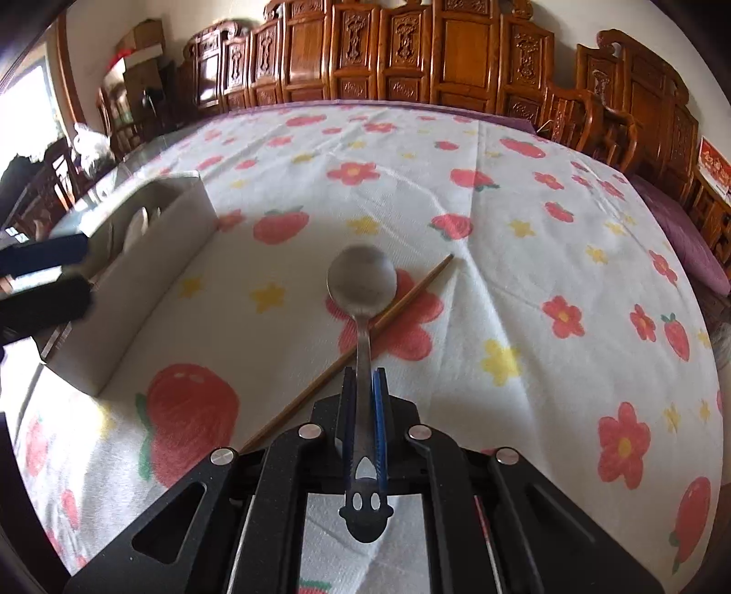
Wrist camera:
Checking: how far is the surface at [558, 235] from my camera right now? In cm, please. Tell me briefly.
From where the picture was taken, the surface at [558, 235] is about 20.3cm away.
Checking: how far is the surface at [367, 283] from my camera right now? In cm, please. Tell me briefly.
From where the picture was taken, the surface at [367, 283] is about 16.4cm away.
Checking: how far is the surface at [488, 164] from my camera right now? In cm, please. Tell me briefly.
From where the picture was taken, the surface at [488, 164] is about 28.4cm away.
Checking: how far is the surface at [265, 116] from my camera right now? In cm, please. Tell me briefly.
From where the picture was taken, the surface at [265, 116] is about 50.0cm away.
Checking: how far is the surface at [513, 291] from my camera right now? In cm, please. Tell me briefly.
From where the picture was taken, the surface at [513, 291] is about 16.9cm away.
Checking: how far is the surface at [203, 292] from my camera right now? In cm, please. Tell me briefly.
From where the picture was taken, the surface at [203, 292] is about 18.4cm away.
